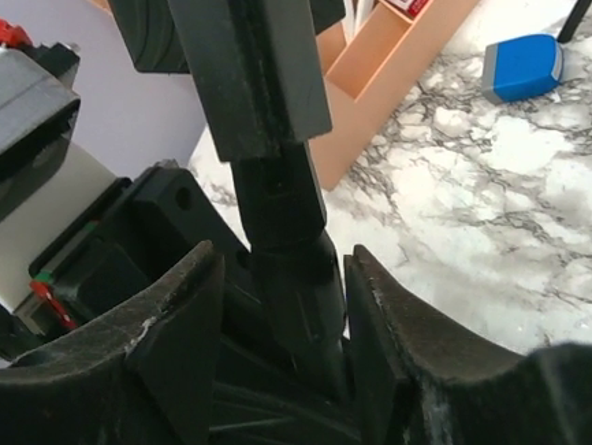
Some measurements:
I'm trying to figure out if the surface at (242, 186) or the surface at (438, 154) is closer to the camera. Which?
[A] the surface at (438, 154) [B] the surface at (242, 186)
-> [B] the surface at (242, 186)
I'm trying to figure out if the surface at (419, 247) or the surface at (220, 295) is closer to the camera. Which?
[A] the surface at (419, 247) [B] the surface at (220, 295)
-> [B] the surface at (220, 295)
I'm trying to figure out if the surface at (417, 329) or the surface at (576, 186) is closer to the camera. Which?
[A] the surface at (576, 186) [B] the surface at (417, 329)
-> [B] the surface at (417, 329)
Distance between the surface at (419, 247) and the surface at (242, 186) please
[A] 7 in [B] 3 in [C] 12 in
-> [C] 12 in
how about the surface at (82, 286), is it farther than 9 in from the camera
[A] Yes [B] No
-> [B] No
